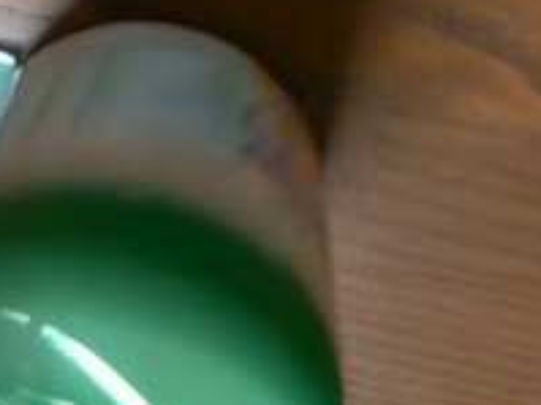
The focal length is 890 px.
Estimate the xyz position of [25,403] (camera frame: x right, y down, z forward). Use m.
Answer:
(-0.025, 0.021, 0.090)

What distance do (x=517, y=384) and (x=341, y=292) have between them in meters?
0.04

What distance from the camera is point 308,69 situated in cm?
17.3

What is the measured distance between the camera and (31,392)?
90mm

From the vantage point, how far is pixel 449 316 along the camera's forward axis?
19.9 centimetres

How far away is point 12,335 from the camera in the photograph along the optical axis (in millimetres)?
89

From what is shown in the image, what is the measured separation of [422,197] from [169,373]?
0.10 m

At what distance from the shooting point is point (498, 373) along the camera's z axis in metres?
0.21

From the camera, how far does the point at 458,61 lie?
0.17 metres

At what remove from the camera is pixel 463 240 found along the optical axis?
0.626ft

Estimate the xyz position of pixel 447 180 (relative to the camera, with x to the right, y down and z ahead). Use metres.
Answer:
(0.034, -0.005, 0.185)

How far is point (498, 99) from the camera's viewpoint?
0.583 feet

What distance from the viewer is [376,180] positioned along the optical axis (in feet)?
0.60

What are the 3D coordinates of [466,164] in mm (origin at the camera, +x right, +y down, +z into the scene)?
(37, -8, 183)
